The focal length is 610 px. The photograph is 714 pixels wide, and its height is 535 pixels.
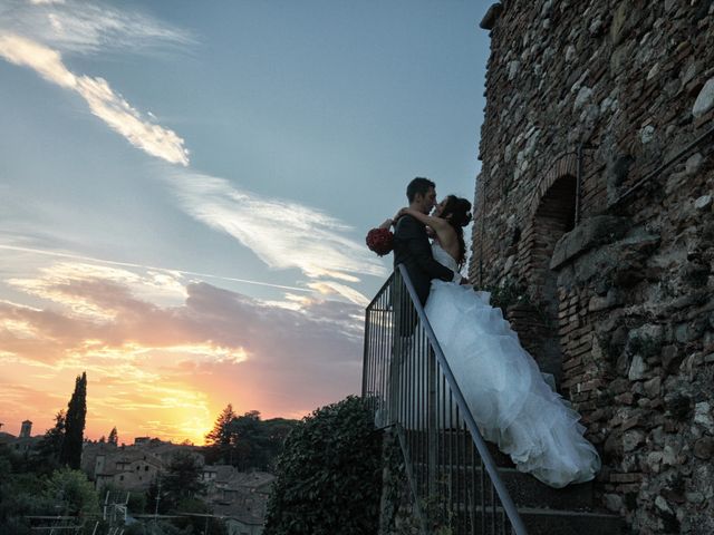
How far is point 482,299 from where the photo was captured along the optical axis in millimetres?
4668

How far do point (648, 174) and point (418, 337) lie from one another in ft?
5.78

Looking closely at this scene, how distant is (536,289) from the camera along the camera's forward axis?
5625 millimetres

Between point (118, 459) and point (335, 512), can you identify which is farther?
point (118, 459)

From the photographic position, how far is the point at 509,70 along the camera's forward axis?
6867 millimetres

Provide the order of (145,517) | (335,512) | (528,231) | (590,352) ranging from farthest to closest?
(145,517), (528,231), (335,512), (590,352)

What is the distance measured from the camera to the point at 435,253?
16.3 ft

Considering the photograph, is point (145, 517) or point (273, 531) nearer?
point (273, 531)

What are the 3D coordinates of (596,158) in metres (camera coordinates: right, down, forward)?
(1.83, -0.83, 4.64)

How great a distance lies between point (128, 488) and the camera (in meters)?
63.5

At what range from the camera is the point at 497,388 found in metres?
3.77

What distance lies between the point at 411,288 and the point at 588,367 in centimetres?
131

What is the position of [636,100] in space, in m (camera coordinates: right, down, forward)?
(1.91, -1.14, 4.15)

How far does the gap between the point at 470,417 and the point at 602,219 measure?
197 cm

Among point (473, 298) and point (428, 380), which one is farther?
point (473, 298)

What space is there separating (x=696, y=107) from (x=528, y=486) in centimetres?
239

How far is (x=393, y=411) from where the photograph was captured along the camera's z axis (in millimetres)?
4633

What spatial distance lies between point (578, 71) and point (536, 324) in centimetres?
220

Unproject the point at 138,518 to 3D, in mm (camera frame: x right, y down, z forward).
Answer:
(-18105, 20883, 50406)

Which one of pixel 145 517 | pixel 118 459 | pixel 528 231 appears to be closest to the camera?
pixel 528 231

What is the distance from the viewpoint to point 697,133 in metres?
3.41

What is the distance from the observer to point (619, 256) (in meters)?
3.77

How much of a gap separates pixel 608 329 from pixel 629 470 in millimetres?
881
